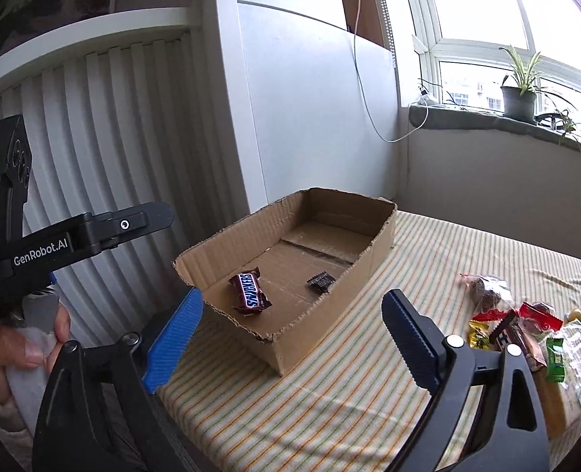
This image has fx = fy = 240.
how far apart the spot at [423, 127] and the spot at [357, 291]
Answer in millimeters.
Approx. 656 millimeters.

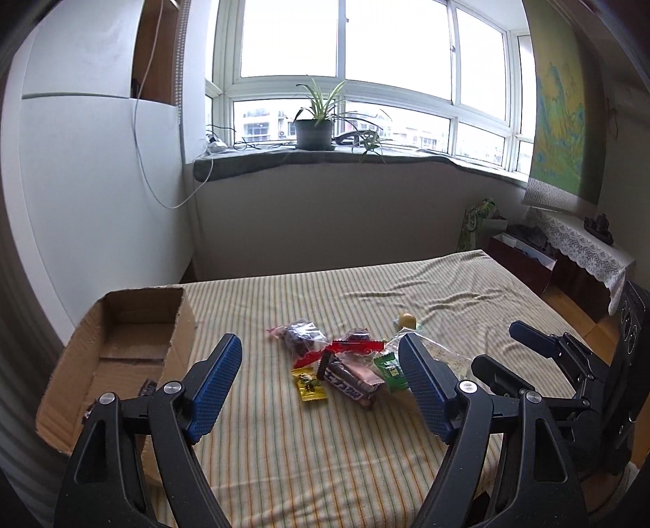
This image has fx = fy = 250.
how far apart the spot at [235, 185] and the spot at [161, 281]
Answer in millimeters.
Approx. 373 millimeters.

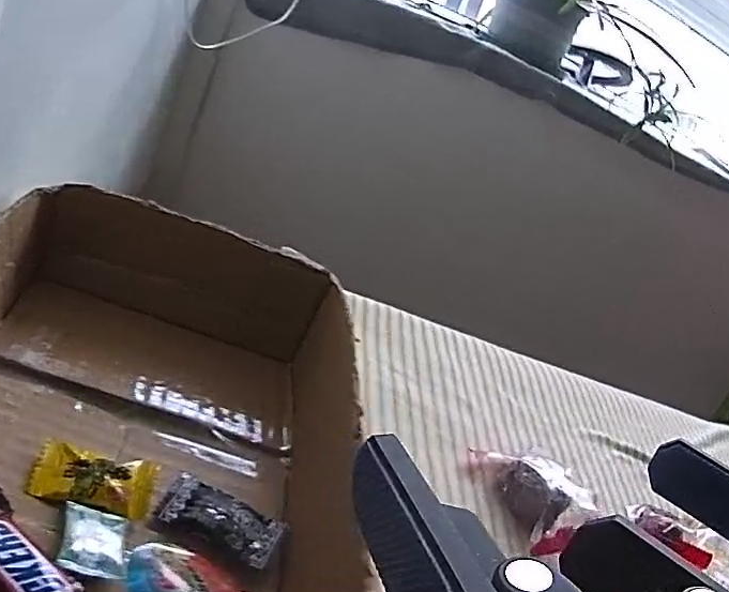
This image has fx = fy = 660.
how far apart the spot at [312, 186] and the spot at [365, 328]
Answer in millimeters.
Approx. 447 millimeters.

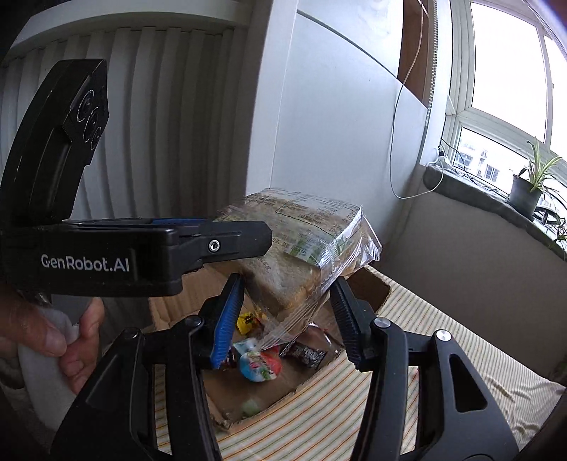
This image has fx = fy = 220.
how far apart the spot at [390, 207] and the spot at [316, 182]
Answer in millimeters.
Approx. 387 millimeters.

